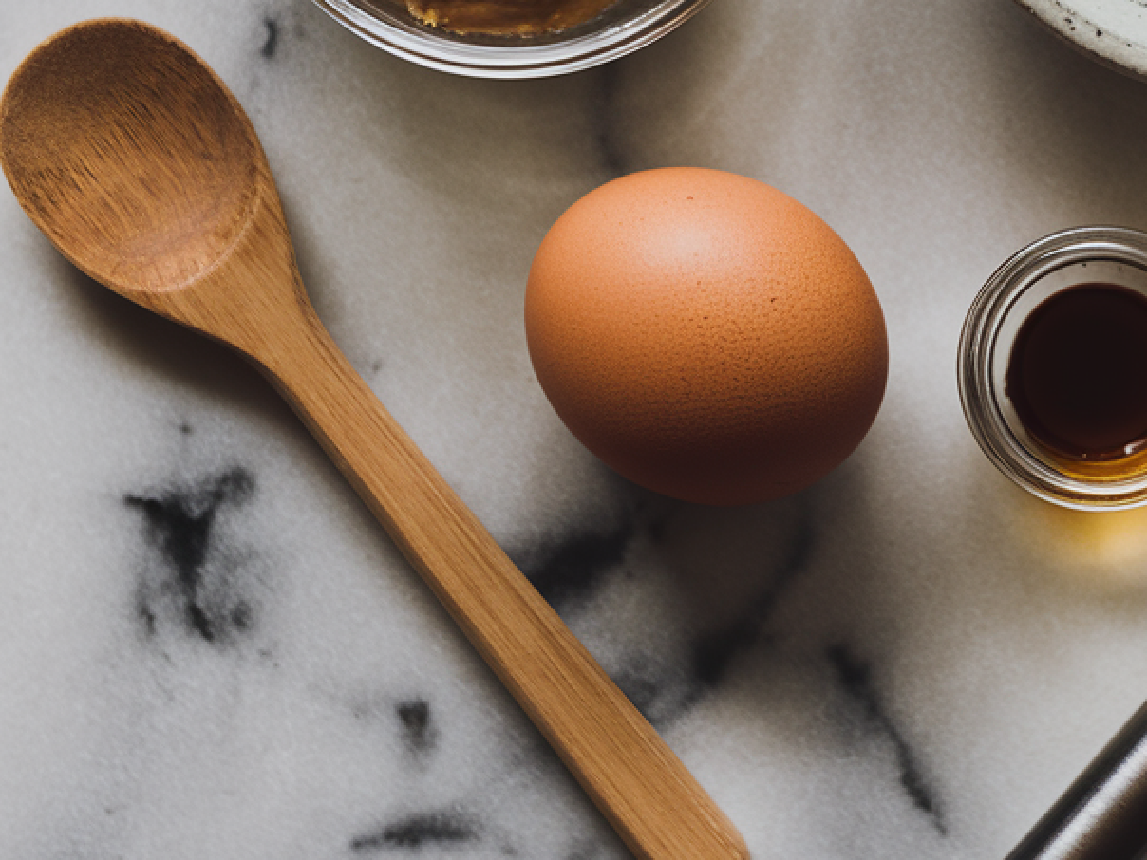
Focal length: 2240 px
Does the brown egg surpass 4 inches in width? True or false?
False.
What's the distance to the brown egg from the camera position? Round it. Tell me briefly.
The depth is 13 inches.
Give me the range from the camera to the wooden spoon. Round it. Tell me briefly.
It's 14 inches away.
